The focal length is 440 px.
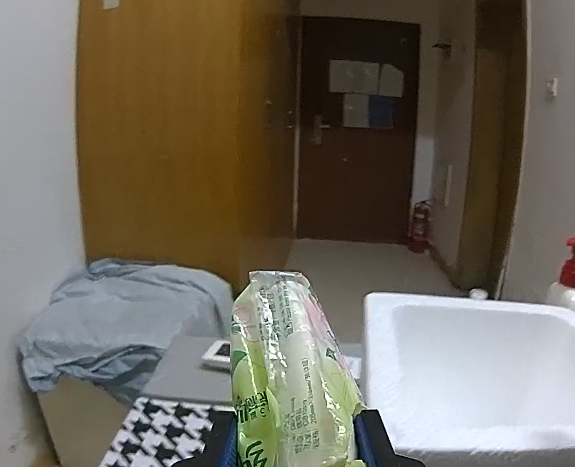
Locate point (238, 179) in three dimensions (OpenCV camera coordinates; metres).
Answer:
(-0.162, -0.181, 1.453)

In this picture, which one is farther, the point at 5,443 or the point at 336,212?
the point at 336,212

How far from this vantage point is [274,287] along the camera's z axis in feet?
0.425

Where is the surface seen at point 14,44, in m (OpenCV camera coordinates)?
(-0.764, -0.575, 0.999)

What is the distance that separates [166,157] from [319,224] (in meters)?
2.701

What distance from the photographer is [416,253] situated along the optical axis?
3.698 metres

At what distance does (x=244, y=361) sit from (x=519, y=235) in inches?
86.08

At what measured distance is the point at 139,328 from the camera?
1119 mm

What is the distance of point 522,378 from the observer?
0.300 m

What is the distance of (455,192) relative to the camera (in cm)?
305.1

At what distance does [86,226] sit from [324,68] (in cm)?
282.3

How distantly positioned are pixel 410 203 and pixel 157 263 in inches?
113.40

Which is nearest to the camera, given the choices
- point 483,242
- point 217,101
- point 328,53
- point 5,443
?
point 5,443

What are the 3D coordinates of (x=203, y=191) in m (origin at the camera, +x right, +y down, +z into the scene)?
(-0.273, -0.141, 1.432)

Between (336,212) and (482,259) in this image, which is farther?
(336,212)

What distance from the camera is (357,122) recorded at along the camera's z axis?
3.776 metres

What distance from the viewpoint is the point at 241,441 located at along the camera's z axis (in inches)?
3.89

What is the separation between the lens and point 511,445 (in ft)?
0.493

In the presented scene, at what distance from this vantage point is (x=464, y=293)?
9.279 feet

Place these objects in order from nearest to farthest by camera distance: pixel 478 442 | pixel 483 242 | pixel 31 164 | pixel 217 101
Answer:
pixel 478 442, pixel 31 164, pixel 217 101, pixel 483 242

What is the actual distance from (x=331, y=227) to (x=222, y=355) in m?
3.538

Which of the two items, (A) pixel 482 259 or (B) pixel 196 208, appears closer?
(B) pixel 196 208

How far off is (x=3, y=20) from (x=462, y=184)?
2792 mm
